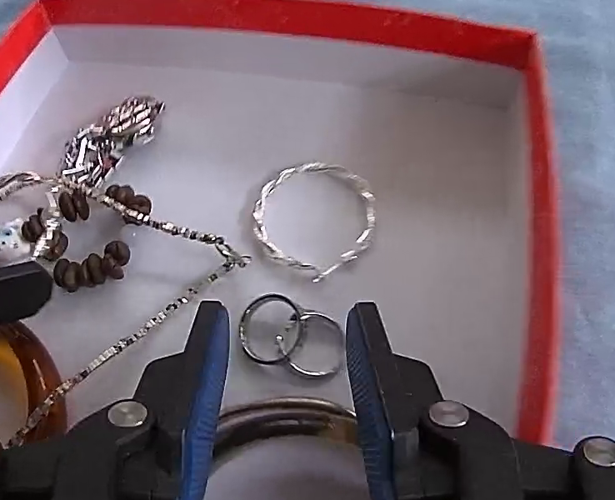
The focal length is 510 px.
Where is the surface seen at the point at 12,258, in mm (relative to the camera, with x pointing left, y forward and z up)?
(102, 158, -6)

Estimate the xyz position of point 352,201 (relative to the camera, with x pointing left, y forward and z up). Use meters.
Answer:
(-0.015, 0.167, 0.016)

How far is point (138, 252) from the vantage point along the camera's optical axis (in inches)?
6.39

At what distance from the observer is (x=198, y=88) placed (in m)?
0.192

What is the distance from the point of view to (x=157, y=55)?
194mm

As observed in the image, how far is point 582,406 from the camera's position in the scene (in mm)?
129

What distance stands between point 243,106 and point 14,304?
0.109m

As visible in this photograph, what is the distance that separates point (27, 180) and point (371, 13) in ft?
0.459

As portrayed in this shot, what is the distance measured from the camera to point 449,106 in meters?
0.176

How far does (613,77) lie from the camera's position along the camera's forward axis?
190 mm

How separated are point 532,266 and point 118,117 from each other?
0.152 meters

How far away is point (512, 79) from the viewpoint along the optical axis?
0.524 ft

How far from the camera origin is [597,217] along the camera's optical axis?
0.514 feet

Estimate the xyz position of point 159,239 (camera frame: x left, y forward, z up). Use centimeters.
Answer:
(4.8, 16.4, 0.3)

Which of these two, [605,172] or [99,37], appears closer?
[605,172]

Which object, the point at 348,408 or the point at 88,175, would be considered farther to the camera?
the point at 88,175

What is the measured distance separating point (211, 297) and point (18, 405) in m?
0.072

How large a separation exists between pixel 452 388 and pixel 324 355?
0.037 m

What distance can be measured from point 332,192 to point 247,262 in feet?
0.119

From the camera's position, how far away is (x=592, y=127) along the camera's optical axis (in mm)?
176

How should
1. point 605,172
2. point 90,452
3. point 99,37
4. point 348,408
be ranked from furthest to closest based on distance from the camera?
point 99,37 > point 605,172 > point 348,408 > point 90,452

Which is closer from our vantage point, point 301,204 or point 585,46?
point 301,204

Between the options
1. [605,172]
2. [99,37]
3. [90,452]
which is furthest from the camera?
[99,37]
